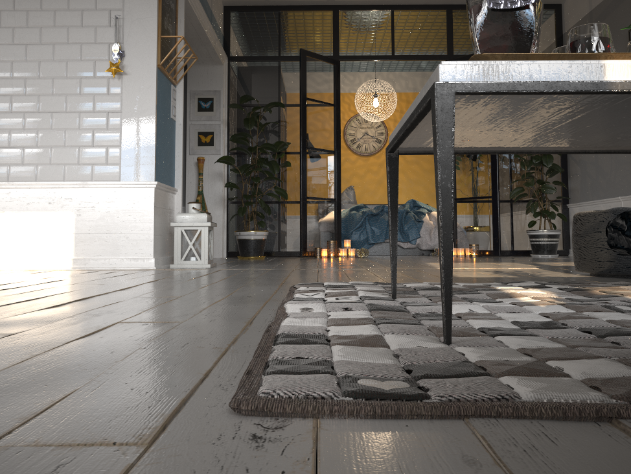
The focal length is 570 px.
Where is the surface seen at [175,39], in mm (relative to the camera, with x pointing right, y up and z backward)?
(-1096, 1542, -4386)

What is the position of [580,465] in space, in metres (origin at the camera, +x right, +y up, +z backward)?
(0.23, -0.20, -0.50)

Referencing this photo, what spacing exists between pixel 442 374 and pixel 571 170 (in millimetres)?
6495

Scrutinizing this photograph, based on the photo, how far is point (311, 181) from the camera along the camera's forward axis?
6349 mm

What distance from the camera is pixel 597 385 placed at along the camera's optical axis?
0.71 meters

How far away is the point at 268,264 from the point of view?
4.59m

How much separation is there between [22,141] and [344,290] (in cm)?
302

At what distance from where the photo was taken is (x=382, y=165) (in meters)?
9.35

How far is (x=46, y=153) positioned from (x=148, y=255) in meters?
0.99

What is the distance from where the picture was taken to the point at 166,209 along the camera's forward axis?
13.9ft

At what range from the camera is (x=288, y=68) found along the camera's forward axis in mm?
6700

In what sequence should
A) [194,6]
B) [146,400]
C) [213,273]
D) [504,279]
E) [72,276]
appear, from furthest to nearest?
[194,6] → [213,273] → [72,276] → [504,279] → [146,400]

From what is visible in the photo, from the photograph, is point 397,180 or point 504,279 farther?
point 504,279

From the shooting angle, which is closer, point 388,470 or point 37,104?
point 388,470

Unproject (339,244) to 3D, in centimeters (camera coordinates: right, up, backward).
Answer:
(28, -8, -665)

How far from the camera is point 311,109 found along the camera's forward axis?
6.36 m

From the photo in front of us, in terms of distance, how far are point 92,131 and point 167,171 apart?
1.98ft

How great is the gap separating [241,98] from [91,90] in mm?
2561

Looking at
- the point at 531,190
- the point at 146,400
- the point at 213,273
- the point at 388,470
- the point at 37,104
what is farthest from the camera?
the point at 531,190

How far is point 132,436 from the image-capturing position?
58 centimetres

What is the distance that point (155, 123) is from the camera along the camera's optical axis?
389 cm

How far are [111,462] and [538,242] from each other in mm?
6221

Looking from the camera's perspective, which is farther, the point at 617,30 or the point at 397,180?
the point at 617,30
